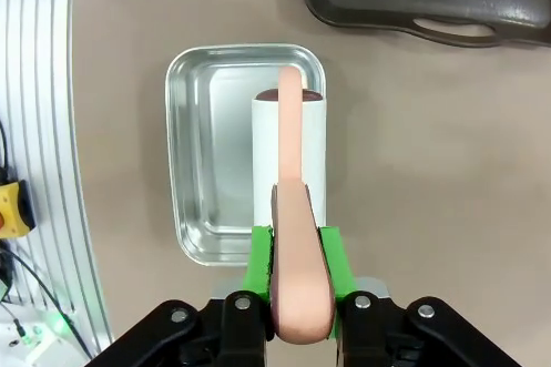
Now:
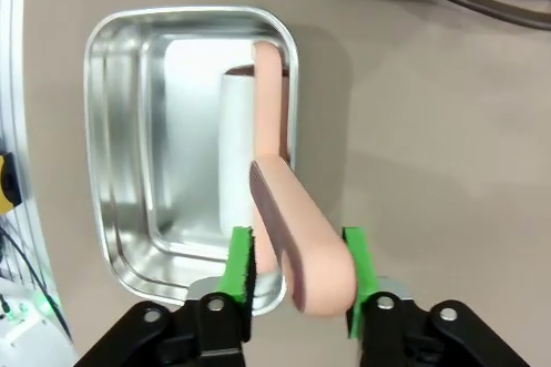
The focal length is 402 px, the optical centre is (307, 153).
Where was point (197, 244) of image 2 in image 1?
[239, 224]
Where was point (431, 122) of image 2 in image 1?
[403, 116]
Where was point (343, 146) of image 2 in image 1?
[345, 138]
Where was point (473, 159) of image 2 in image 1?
[434, 138]
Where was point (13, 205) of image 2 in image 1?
[29, 229]
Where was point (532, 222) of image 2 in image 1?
[480, 180]
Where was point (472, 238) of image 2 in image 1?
[440, 196]
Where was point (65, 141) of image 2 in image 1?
[119, 154]
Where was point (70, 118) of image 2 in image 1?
[123, 134]
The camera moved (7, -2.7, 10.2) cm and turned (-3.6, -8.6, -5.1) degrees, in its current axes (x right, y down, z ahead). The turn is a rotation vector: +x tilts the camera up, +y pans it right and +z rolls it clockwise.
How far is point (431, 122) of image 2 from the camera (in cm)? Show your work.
Match in image 1: (403, 116)
Lens distortion: small
With the camera's turn undone = (403, 116) rotated by (3.6, 8.6, 5.1) degrees = (475, 100)
Shift in x = 475 − 431 = 44 px
Pixels from centre = 475 − 307 = 168 px
Depth = (focal length × move right − pixels from centre × move ahead) ÷ shift = (402 × 7 − 168 × 10.2) ÷ 44 = (2814 − 1713.6) ÷ 44 = 1100.4 ÷ 44 = 25.0 cm
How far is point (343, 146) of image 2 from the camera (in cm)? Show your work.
Match in image 1: (345, 138)
Lens distortion: small
With the camera's turn undone = (345, 138) rotated by (3.6, 8.6, 5.1) degrees = (410, 118)
Shift in x = 410 − 343 = 67 px
Pixels from centre = 410 − 307 = 103 px
Depth = (focal length × move right − pixels from centre × move ahead) ÷ shift = (402 × 7 − 103 × 10.2) ÷ 67 = (2814 − 1050.6) ÷ 67 = 1763.4 ÷ 67 = 26.3 cm
